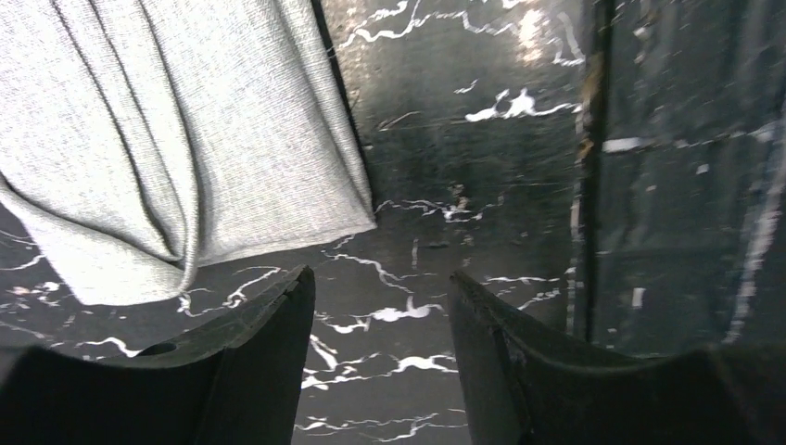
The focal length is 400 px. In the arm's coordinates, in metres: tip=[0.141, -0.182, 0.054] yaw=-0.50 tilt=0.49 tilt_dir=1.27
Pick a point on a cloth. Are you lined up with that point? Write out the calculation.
Cloth: pixel (181, 166)
Going straight down, the gripper lands at: (390, 228)
Error right in the picture ≈ -0.092 m
Error up in the picture ≈ 0.031 m
Picture right, in the arm's axes = (cos(yaw), sin(yaw)) = (cos(-0.50), sin(-0.50)) = (0.878, -0.479)
Picture up, in the arm's axes = (-sin(yaw), cos(yaw)) = (0.479, 0.878)
Move = error right × picture right + error up × picture up = -0.092 × (0.878, -0.479) + 0.031 × (0.479, 0.878) = (-0.066, 0.071) m
Goal = tip + move = (0.141, -0.182) + (-0.066, 0.071) = (0.075, -0.111) m
Distance to move = √((-0.066)² + 0.071²) = 0.097 m
Lined up (within 0.02 m)? 0.097 ≥ 0.02, so no
